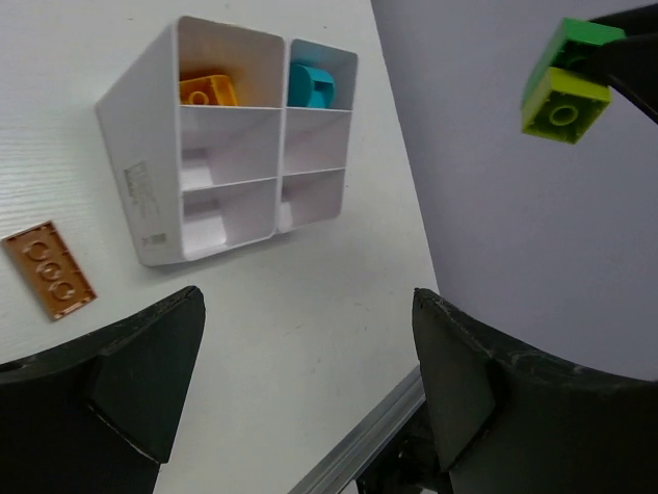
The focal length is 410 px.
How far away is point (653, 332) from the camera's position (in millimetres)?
604

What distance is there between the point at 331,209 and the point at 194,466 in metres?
0.274

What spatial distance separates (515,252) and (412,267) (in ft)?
0.596

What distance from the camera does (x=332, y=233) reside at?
530 millimetres

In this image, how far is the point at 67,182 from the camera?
0.988ft

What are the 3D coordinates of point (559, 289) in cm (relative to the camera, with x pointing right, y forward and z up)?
(37.7, 66.8, -7.0)

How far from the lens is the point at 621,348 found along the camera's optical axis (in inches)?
24.96

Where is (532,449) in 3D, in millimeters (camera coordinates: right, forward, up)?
(33, 65, -32)

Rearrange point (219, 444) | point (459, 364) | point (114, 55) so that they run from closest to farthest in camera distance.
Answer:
point (459, 364)
point (114, 55)
point (219, 444)

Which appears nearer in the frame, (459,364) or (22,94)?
(459,364)

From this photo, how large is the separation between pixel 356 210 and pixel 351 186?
3.4cm

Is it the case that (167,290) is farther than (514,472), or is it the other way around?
(167,290)

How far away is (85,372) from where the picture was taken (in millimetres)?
74

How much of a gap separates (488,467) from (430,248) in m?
0.724

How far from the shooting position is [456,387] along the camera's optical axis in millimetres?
99

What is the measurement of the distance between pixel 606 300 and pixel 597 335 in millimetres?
62

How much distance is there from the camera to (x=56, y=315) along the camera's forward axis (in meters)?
0.279

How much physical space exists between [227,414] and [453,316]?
332 mm

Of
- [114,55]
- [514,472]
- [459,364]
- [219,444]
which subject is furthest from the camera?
[219,444]

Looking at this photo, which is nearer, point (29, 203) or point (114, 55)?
point (29, 203)

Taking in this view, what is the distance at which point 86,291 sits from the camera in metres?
0.295

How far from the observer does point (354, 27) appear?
0.633 metres

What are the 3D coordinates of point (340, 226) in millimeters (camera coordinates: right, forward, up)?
(15, 546, 28)
